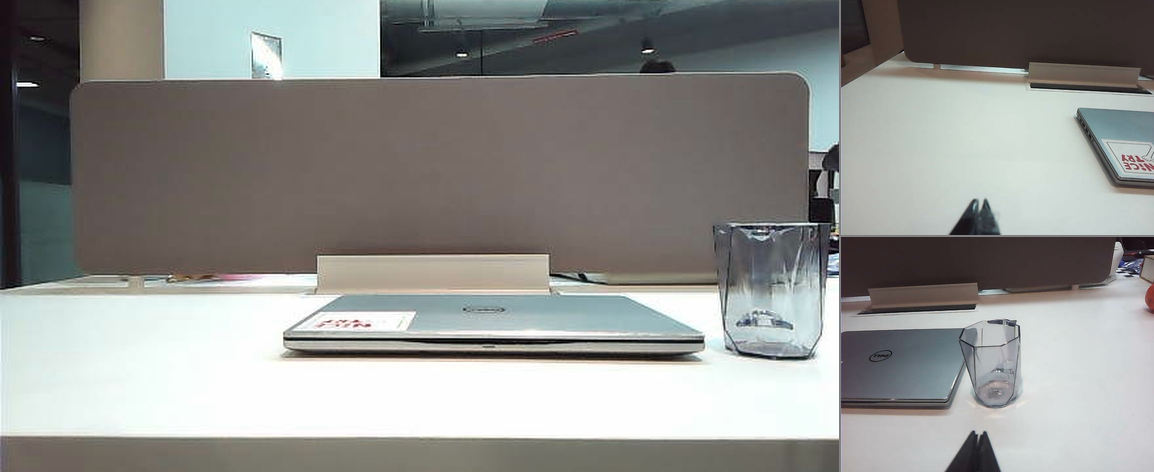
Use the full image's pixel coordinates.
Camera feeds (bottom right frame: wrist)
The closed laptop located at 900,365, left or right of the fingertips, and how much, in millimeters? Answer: Left 169 mm.
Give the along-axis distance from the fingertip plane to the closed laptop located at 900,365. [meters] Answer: 0.253 m.
